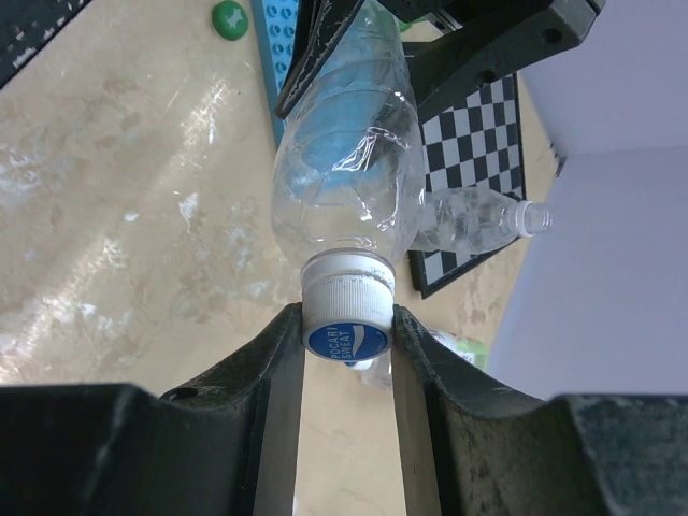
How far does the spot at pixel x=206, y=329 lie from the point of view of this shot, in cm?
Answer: 37.9 centimeters
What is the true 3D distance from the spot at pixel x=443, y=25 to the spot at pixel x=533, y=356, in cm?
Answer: 63.0 centimeters
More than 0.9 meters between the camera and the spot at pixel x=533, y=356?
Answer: no
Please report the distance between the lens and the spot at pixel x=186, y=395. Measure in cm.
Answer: 7.3 centimeters
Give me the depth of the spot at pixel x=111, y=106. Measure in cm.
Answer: 31.2 centimeters
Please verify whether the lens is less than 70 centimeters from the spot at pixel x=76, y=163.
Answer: yes
